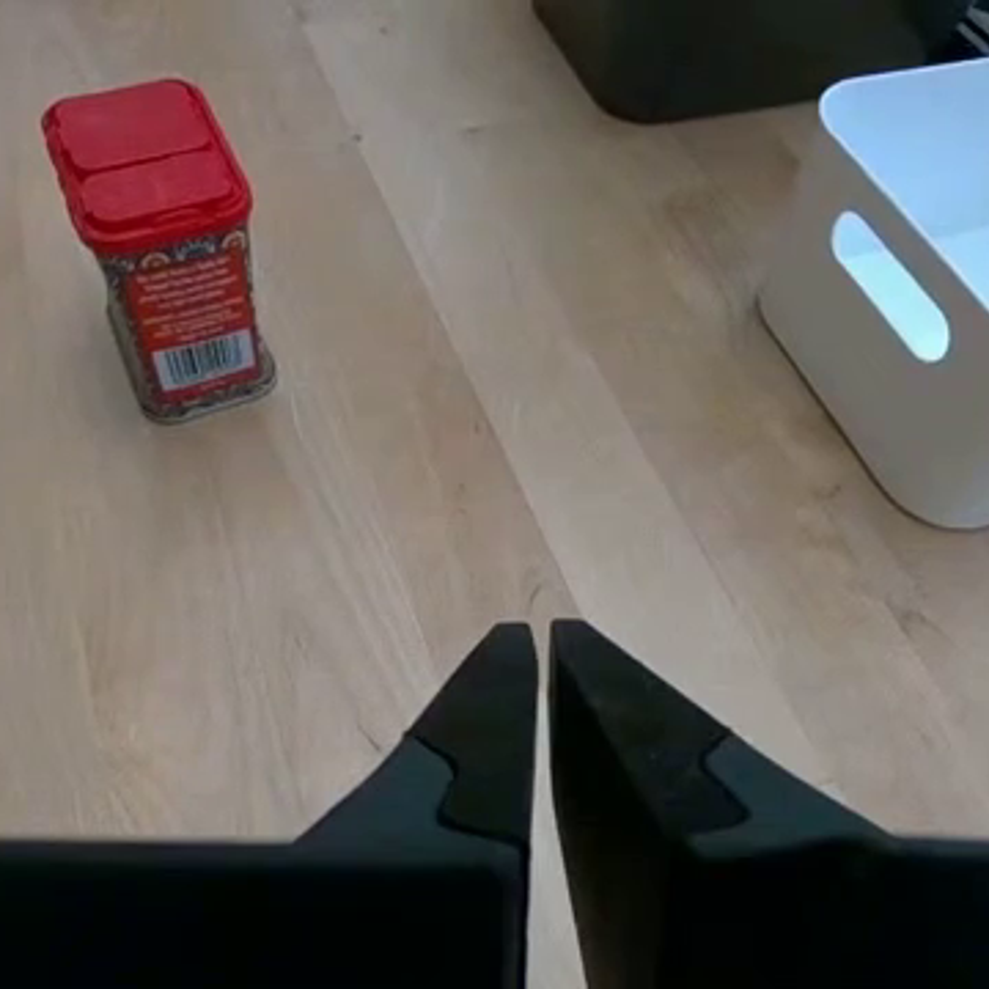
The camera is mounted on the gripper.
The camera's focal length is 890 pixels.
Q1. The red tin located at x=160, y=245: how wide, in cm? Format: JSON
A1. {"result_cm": 4.1}

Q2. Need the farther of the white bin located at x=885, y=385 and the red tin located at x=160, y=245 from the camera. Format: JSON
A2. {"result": "white bin"}

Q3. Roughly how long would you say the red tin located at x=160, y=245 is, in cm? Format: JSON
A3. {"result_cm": 10.0}

